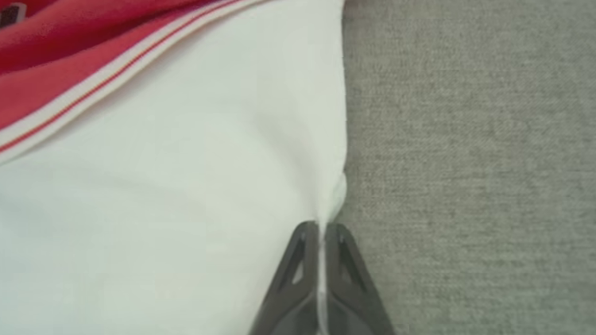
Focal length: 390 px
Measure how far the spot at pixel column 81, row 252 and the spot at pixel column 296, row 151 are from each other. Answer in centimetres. 6.4cm.
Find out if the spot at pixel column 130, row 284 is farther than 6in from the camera No.
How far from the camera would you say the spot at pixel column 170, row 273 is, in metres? 0.099m.
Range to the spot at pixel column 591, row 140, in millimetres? 108mm.
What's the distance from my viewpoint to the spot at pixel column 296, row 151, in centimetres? 11.3cm.
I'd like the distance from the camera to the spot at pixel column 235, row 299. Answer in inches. 3.7in.
